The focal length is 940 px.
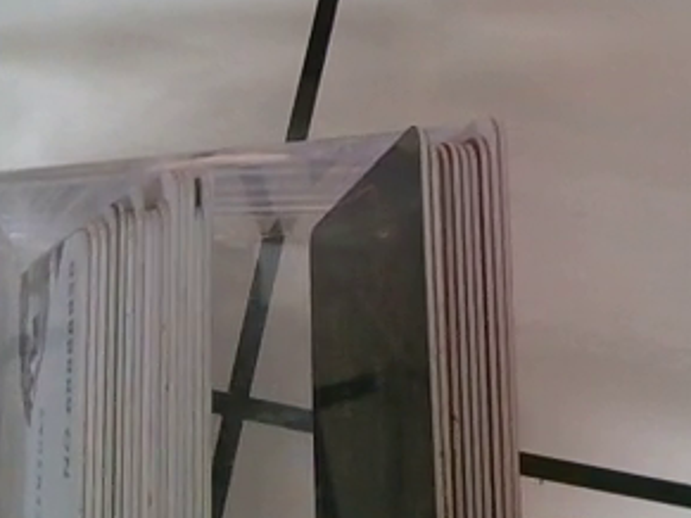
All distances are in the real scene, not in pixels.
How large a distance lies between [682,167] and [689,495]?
0.058 meters

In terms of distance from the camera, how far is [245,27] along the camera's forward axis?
181mm

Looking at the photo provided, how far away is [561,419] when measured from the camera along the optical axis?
16.3 centimetres

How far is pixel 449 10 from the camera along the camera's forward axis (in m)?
0.176

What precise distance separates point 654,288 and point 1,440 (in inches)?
4.68

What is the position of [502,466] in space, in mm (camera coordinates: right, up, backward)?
(15, -20, -89)

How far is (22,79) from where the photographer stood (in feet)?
0.606

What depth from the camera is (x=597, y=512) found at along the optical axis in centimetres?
16.0

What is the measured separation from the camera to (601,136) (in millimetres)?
170

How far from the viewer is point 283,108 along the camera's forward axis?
17.8 cm

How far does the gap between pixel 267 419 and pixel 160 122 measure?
59 mm

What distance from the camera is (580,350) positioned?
16.4cm

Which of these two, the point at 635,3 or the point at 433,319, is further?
the point at 635,3

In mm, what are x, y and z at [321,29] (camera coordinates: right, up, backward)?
(-4, 44, -179)

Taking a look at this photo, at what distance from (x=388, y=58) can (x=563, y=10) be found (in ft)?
0.114

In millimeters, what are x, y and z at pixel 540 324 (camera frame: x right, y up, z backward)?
(35, -12, -166)

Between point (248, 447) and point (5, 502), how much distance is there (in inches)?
1.69

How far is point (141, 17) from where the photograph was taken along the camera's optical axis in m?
0.184

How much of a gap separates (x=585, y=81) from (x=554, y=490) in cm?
7.5
